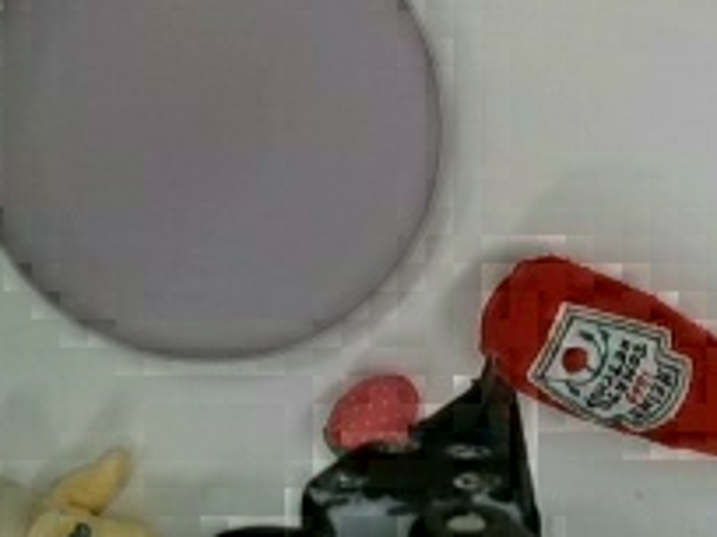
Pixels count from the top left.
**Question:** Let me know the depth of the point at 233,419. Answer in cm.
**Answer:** 58

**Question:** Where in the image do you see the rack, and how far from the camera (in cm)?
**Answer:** Not found

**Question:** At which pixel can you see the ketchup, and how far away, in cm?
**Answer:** 644,373, 52 cm

